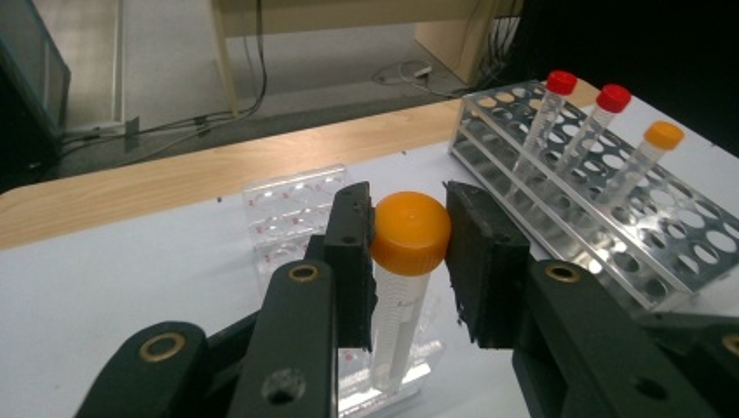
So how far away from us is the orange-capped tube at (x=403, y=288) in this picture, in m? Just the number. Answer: 0.105
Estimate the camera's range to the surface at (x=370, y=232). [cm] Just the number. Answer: 9.3
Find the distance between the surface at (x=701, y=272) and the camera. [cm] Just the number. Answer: 24.7
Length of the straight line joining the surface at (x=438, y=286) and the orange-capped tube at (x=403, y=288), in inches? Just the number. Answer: 8.4
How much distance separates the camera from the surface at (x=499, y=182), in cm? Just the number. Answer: 37.4
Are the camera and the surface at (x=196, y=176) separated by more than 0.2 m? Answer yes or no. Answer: Yes
